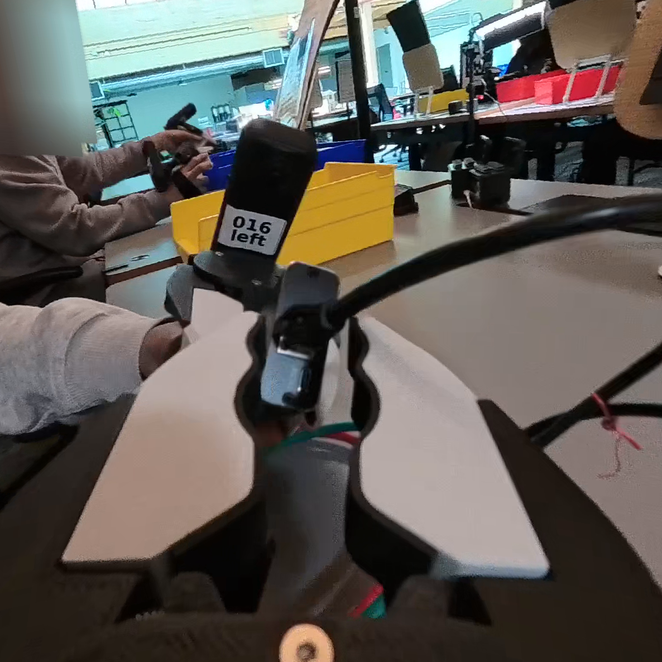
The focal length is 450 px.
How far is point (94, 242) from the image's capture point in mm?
996

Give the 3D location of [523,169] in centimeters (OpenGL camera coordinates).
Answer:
(107.2, 89.9, -262.1)

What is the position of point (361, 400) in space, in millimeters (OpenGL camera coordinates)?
(7, -16, -103)

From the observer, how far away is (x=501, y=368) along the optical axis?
1.102ft

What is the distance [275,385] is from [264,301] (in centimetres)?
12.4

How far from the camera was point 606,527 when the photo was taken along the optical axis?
0.233 ft

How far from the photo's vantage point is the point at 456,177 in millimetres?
805

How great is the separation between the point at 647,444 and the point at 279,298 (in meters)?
0.225

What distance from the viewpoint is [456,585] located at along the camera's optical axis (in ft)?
0.208

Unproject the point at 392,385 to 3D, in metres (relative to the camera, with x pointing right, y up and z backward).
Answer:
(0.013, -0.012, -0.099)

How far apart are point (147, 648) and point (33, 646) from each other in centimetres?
1.5

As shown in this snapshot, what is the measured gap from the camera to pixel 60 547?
0.062m

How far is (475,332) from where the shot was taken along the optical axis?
38.8 cm

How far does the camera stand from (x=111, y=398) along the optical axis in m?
0.335

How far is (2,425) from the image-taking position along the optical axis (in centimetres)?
33.6
